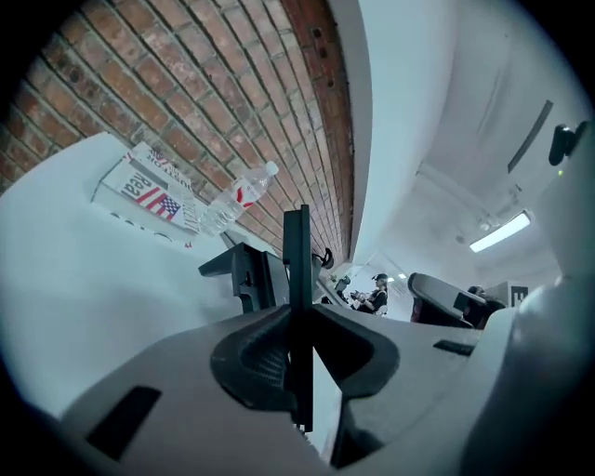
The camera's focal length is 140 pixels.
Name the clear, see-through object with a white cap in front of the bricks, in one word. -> Bottle
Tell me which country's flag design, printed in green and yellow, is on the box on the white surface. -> It's red, white and blue, like the US flag.
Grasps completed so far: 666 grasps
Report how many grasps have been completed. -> 666 grasps
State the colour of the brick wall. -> Reddish brown
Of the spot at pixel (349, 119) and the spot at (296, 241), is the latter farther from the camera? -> No.
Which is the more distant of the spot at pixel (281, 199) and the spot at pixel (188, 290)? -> spot at pixel (281, 199)
